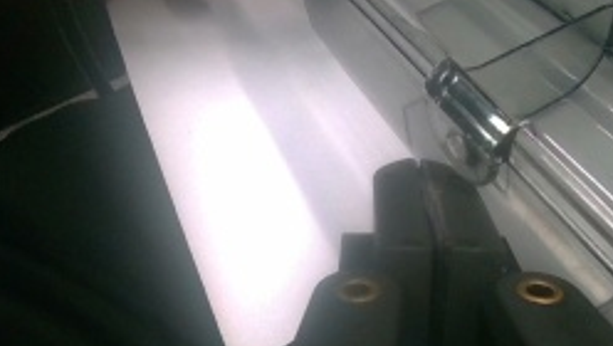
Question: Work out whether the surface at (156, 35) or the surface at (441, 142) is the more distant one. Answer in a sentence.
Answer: I think the surface at (156, 35).

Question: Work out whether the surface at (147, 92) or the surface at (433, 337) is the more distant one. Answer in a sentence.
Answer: I think the surface at (147, 92).

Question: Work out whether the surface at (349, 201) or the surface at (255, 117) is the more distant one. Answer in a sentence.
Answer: I think the surface at (255, 117).

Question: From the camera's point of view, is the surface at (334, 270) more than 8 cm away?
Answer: Yep

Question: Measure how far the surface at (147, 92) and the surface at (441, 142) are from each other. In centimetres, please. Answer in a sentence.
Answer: My estimate is 12.5 cm.

